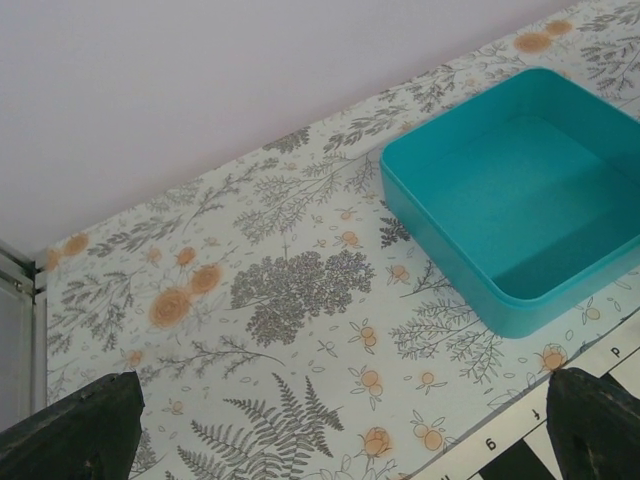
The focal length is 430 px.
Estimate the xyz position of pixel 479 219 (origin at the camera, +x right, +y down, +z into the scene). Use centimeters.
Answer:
(14.0, -1.8, 37.6)

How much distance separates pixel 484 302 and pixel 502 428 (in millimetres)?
84

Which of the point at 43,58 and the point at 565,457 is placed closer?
the point at 565,457

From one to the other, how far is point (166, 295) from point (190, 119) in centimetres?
18.7

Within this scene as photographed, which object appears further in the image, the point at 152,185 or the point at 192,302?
the point at 152,185

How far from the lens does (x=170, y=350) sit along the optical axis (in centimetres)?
37.8

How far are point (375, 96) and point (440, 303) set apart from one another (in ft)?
0.896

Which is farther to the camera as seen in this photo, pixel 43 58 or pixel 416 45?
pixel 416 45

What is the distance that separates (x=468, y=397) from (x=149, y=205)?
38.0 cm

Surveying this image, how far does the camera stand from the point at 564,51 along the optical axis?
18.76 inches

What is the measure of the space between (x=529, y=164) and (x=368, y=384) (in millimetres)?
250

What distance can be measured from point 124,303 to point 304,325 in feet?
0.604

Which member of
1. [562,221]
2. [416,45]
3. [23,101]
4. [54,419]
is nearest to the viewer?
[54,419]

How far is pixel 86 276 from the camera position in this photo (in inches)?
17.77

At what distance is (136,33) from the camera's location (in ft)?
1.268

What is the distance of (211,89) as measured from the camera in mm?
447

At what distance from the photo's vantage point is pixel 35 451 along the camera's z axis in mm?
66

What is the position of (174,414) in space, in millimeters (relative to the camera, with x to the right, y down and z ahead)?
(-115, 138, 345)

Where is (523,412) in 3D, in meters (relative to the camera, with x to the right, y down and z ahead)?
(0.137, 0.116, 0.286)

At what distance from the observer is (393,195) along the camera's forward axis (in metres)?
0.373

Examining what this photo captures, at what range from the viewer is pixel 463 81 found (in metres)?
0.485

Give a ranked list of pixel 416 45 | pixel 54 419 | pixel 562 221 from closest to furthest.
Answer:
pixel 54 419 < pixel 562 221 < pixel 416 45

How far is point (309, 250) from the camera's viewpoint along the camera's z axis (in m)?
0.404
